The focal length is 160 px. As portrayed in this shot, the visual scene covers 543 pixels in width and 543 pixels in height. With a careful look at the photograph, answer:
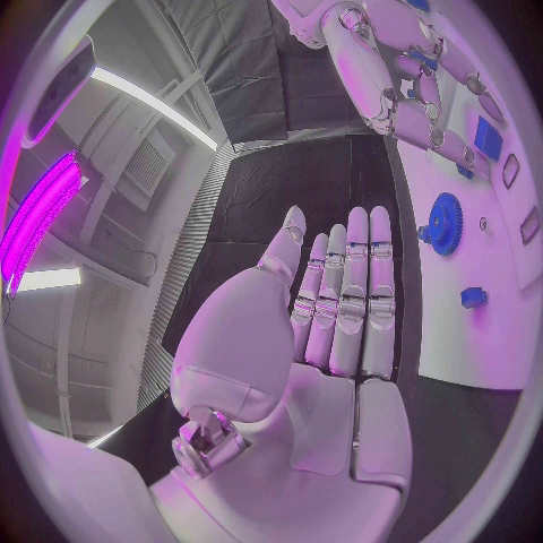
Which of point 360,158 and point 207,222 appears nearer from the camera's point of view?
point 360,158

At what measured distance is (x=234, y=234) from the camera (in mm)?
988

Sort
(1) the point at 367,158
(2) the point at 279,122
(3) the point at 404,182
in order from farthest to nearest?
(2) the point at 279,122 → (1) the point at 367,158 → (3) the point at 404,182

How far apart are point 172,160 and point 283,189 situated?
5.894ft

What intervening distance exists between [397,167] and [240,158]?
1285mm

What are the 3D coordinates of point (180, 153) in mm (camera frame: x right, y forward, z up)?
(-1364, 1715, 1385)

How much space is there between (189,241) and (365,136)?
1.60m

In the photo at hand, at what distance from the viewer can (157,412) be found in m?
0.58

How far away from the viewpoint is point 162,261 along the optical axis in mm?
1434

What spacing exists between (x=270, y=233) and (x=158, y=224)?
162.2cm

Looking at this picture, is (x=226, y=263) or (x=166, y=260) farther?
(x=166, y=260)

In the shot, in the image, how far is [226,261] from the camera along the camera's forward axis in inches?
37.58

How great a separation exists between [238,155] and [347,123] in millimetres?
988

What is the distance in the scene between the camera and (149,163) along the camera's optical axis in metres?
1.33

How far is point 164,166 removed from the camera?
5.037 ft

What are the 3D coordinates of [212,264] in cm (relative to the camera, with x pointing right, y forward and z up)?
(-43.6, 101.2, 4.9)

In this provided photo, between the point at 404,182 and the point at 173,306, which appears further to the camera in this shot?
the point at 173,306

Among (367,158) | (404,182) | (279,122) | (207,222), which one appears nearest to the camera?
(404,182)

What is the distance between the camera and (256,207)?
3.177 ft

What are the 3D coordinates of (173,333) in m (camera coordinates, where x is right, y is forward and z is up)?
(-0.758, 0.968, -0.362)

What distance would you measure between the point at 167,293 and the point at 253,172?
1.15m

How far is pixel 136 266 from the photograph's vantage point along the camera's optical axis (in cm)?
146.5

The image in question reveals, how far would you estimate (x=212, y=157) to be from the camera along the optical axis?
159.1 cm
